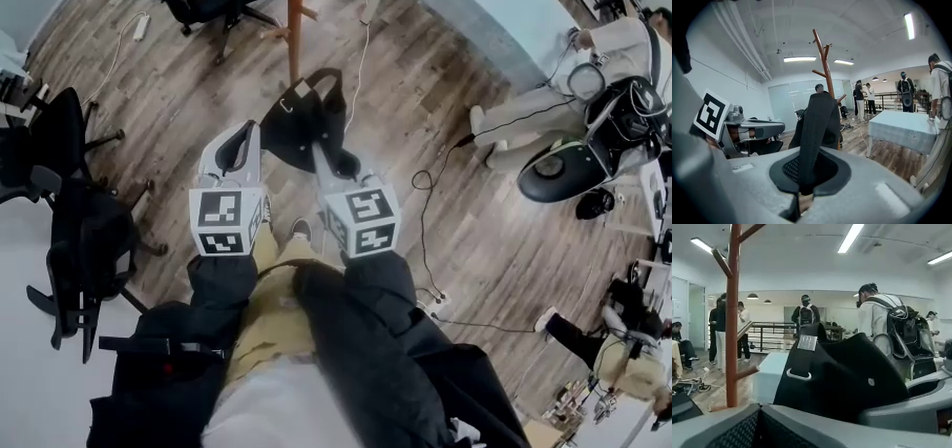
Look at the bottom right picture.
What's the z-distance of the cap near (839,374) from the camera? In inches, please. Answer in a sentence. The estimated depth of the cap near (839,374) from the camera is 5.7 in.
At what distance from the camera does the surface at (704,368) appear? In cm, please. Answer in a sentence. The distance between the lens and the surface at (704,368) is 267.8 cm.
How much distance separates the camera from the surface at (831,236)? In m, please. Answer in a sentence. The distance from the camera to the surface at (831,236) is 3.682 m.
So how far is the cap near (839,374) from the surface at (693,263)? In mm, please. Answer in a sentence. The real-world distance between the cap near (839,374) and the surface at (693,263) is approximately 5066 mm.
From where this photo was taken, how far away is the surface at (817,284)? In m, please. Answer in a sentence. In camera coordinates, the surface at (817,284) has a depth of 4.507 m.
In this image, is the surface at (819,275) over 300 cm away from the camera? Yes.
